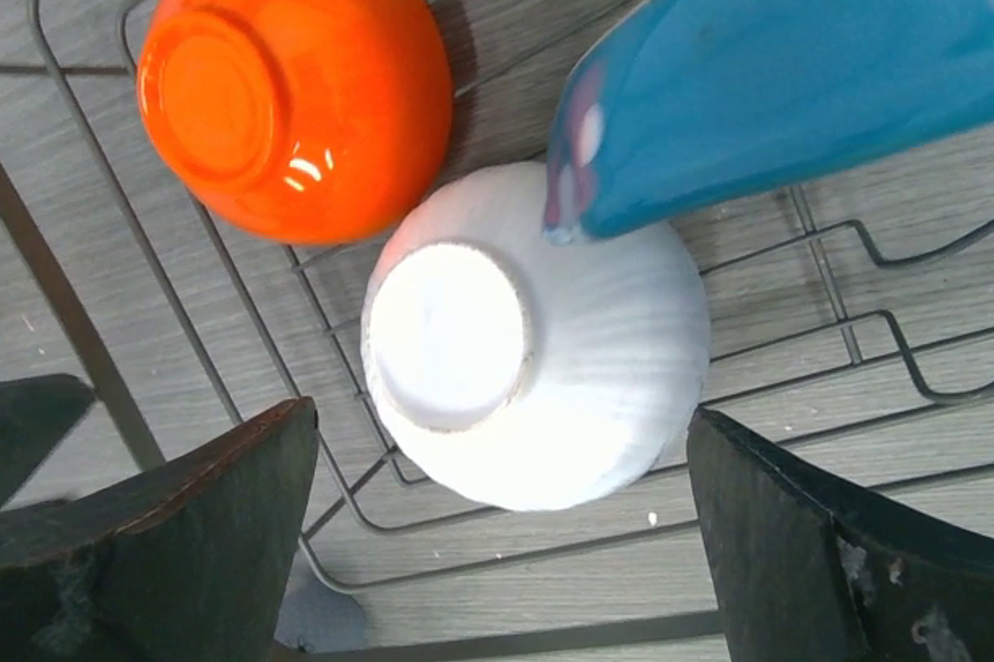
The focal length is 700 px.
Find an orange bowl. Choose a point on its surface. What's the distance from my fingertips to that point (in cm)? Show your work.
Where the fingertips would meet: at (497, 424), depth ≈ 14.9 cm
Orange bowl: at (294, 70), depth ≈ 20.4 cm
Ahead = object depth − fingertip depth = 20.4 − 14.9 = 5.5 cm
Right of the fingertips ≈ -6.1 cm
Down from the fingertips ≈ -9.7 cm
Total distance = √(ahead² + right² + down²) = √(5.5² + (-6.1)² + (-9.7)²) = 12.7 cm
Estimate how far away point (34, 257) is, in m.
0.218
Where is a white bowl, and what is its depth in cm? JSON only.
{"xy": [534, 341], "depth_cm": 18.4}
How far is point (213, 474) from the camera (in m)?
0.102
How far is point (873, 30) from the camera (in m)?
0.058
